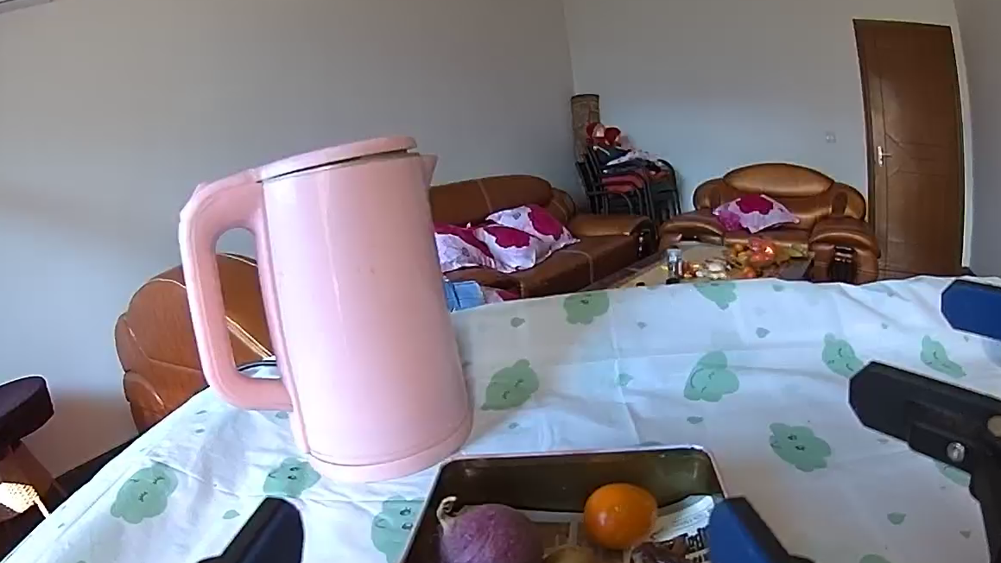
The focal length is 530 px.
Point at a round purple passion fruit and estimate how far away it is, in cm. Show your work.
Location: (488, 548)
Opposite edges: (438, 541), (542, 557)
Apparent size = sqrt((542 - 438)**2 + (557 - 541)**2) = 105 px
Physical size ~ 4.7 cm
Distance from the camera = focal length * physical size / apparent size = 530 * 4.7 / 105 = 23.7 cm
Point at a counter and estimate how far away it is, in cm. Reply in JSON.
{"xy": [691, 406], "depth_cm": 40.4}
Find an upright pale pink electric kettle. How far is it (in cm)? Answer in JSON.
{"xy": [363, 318], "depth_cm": 33.6}
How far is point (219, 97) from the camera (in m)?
2.048
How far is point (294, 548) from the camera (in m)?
0.100
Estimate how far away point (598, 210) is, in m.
4.158
